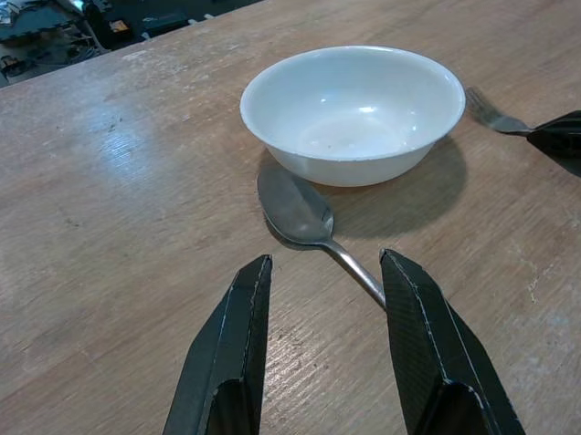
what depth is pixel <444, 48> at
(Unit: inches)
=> 15.3 inches
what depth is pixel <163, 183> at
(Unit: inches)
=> 11.1 inches
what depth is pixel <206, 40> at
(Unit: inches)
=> 18.7 inches
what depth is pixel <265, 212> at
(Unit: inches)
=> 9.3 inches
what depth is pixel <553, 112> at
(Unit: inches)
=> 11.3 inches
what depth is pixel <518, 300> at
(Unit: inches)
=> 7.3 inches
